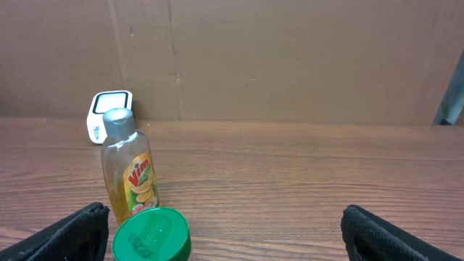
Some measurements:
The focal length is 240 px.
To extend this photo's scene beyond the bottle at (126, 155), continuing away from the gripper, should I add canvas on the right or left edge? Left
Using clock directions with 12 straight ahead, is the green ribbed lid at (152, 236) nearer 3 o'clock or 9 o'clock for someone behind the camera facing the same way? 9 o'clock
